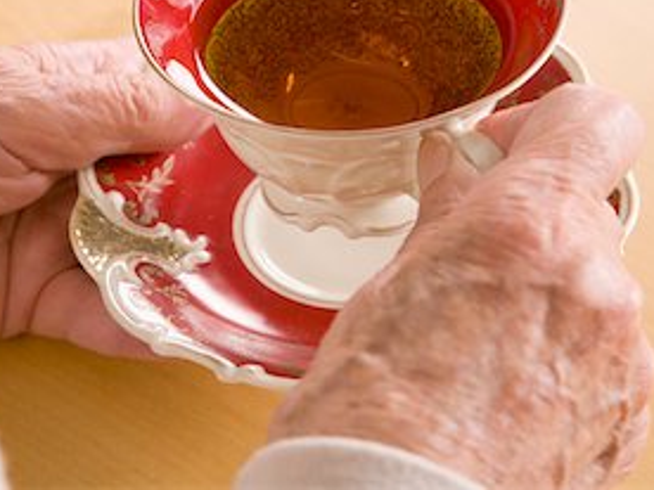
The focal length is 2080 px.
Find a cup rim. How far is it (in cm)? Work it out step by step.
Pixel: (347, 133)
Opposite edges: (133, 15), (555, 43)
Size in the image = √((555 - 133)² + (43 - 15)²) = 423 px
Physical size ≈ 9.5 cm
Depth = focal length · physical size / size in the image = 2080 · 9.5 / 423 = 46.7 cm
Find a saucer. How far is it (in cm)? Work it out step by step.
Pixel: (202, 261)
Opposite edges: (98, 285), (633, 190)
Size in the image = √((633 - 98)² + (285 - 190)²) = 543 px
Physical size ≈ 14.1 cm
Depth = focal length · physical size / size in the image = 2080 · 14.1 / 543 = 54.0 cm
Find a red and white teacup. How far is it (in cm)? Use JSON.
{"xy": [373, 159], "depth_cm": 48.3}
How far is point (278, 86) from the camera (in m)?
0.523
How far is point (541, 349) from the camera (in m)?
0.431
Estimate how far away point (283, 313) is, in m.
0.527
